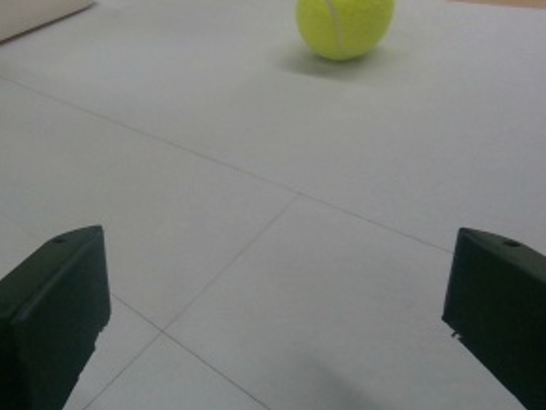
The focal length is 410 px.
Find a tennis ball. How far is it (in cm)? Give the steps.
Location: (344, 25)
Edges: (300, 30), (385, 30)
Size in pixels = 385 − 300 = 85 px
Real size ≈ 5.7 cm
Depth = focal length × real size ÷ size in pixels = 410 × 5.7 ÷ 85 = 27.5 cm
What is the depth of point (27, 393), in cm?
6.4
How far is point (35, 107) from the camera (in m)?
0.295
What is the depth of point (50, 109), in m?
0.291
